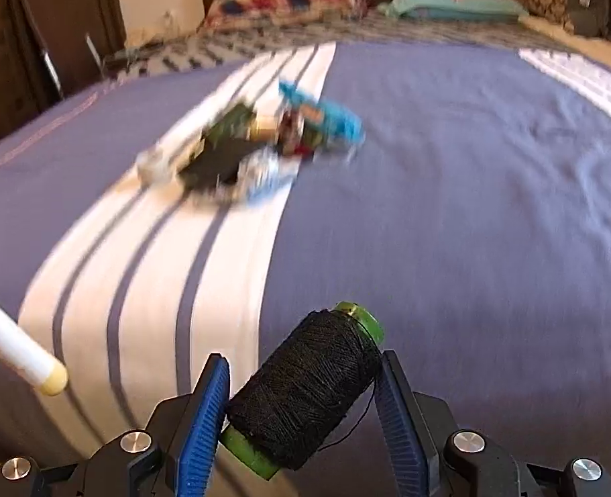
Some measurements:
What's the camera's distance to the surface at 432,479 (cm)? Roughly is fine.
7 centimeters
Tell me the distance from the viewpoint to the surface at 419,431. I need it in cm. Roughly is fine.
8 centimeters
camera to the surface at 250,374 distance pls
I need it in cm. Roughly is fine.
22 centimeters
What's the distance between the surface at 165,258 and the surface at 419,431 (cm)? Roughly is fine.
23 centimeters
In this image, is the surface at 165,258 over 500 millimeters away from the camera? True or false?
False
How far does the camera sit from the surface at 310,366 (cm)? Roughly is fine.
10 centimeters
